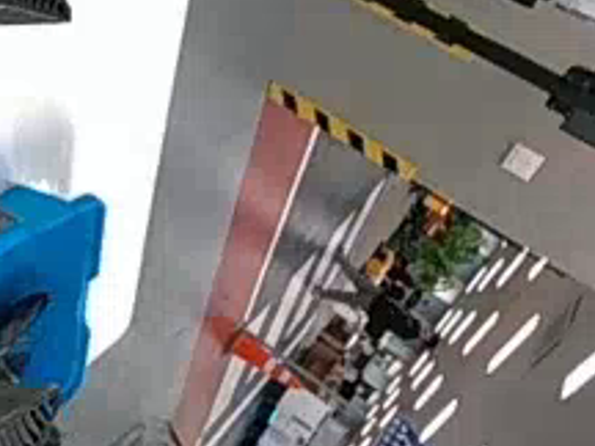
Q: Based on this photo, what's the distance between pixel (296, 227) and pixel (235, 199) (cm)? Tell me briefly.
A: Pixel (235, 199) lies at a distance from pixel (296, 227) of about 147.3cm.
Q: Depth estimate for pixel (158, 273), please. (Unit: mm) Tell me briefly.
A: Looking through the camera, pixel (158, 273) is about 3022mm away.
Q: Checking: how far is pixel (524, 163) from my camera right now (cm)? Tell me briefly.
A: Pixel (524, 163) appears at a camera distance of 241.4cm.
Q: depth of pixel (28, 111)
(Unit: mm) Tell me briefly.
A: The estimated depth of pixel (28, 111) from the camera is 481mm.
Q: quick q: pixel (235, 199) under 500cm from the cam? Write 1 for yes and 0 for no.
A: 1
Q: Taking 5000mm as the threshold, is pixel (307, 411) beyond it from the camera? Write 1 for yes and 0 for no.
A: 1
